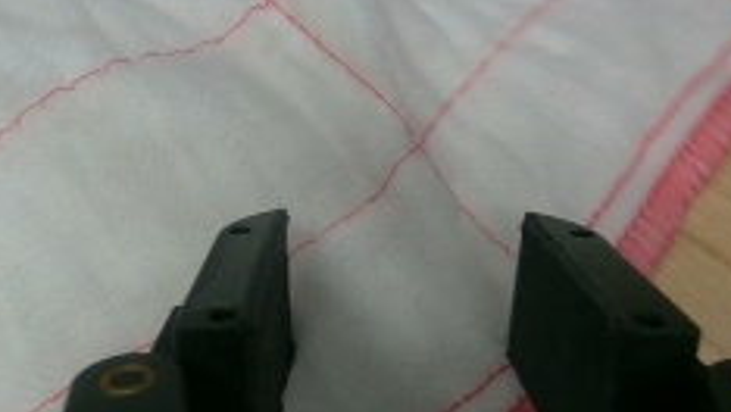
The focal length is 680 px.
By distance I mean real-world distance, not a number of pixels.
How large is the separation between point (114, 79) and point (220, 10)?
0.086ft

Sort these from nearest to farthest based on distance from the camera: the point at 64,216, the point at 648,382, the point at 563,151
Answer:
the point at 648,382, the point at 64,216, the point at 563,151

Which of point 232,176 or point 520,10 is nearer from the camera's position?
point 232,176

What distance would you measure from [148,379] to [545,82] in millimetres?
101

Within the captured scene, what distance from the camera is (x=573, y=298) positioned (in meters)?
0.08

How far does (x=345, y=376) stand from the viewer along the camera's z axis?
10.8 centimetres

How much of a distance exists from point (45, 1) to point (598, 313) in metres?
0.12

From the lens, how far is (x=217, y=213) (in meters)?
0.10

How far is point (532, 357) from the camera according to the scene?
89mm

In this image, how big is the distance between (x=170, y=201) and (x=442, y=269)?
47mm

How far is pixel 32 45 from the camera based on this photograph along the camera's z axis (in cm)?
13.3

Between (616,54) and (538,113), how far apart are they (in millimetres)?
24

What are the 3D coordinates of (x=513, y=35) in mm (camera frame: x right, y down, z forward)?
(30, -35, 142)

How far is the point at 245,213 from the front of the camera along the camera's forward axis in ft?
0.35

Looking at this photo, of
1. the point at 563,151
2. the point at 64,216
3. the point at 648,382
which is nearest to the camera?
the point at 648,382

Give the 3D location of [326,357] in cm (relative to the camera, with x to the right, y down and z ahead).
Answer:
(-0.6, 2.5, 10.9)

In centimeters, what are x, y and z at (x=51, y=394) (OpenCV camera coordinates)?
(-4.4, 2.6, 9.2)

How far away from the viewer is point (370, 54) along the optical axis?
137mm

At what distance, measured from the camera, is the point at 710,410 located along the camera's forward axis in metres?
0.07

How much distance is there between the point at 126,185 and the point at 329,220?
0.04m

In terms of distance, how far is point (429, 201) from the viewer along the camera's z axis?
12.3 cm

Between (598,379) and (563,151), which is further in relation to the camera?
(563,151)

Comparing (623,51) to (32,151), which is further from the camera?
(623,51)
